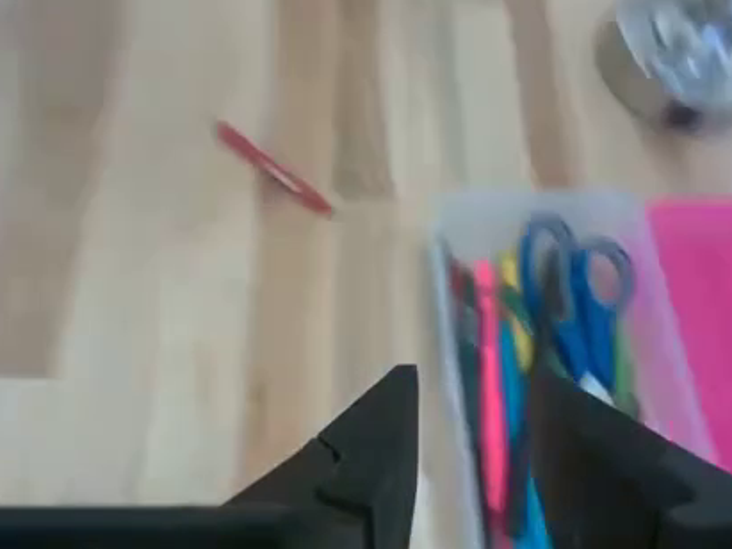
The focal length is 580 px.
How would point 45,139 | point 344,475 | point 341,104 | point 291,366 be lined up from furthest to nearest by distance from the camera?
1. point 341,104
2. point 45,139
3. point 291,366
4. point 344,475

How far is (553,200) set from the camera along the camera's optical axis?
1.087 feet

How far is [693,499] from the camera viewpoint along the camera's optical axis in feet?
0.184

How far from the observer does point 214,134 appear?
0.356 m

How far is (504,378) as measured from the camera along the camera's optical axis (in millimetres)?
294

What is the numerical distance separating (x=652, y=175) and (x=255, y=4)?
11.87 inches

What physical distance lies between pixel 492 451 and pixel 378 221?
148 mm

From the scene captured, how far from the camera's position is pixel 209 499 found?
27.3 centimetres

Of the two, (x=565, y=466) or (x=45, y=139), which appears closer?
(x=565, y=466)

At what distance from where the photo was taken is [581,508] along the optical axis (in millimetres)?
75

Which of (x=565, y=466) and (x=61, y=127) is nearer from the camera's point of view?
(x=565, y=466)

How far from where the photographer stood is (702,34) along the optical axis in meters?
0.396

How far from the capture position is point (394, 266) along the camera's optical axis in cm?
33.8

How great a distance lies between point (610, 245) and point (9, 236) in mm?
329

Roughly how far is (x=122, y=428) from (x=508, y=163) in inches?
10.87

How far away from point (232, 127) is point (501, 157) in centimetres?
17.3

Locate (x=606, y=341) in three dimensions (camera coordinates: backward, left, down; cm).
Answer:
(-31.1, -13.4, 3.7)

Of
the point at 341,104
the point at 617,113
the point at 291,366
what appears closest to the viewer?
the point at 291,366

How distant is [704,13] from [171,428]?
433mm

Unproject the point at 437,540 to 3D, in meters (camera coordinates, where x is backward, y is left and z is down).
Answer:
(-0.278, -0.035, 0.131)

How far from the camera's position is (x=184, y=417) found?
0.286m

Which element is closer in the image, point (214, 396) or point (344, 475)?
point (344, 475)

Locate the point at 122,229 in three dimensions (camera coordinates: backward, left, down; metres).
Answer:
(-0.322, 0.130, -0.024)
